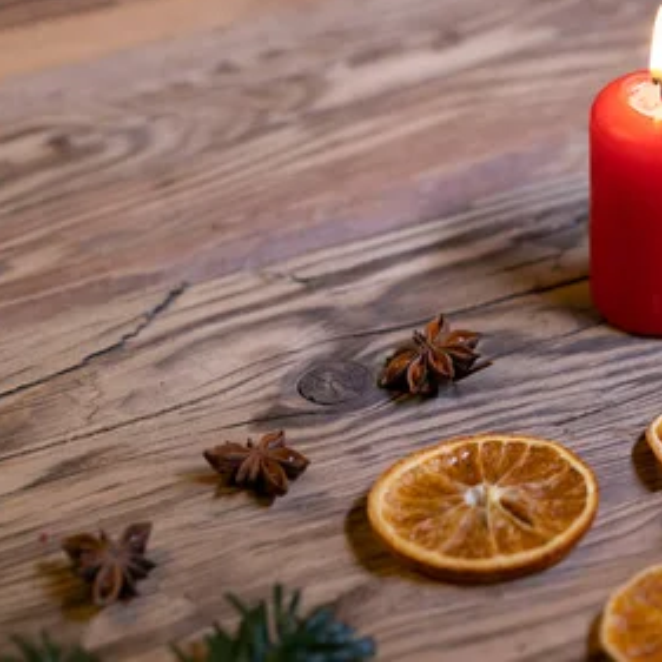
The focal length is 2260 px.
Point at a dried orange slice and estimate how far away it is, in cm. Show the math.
Location: (484, 507)
Edges: (368, 517), (597, 498)
Apparent size = √((597 - 368)² + (517 - 498)²) = 230 px
Real size ≈ 5.6 cm
Distance from the camera = focal length × real size / apparent size = 2260 × 5.6 / 230 = 55.0 cm
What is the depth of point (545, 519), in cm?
54.8
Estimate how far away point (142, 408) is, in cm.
58.9
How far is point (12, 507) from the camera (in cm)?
56.3
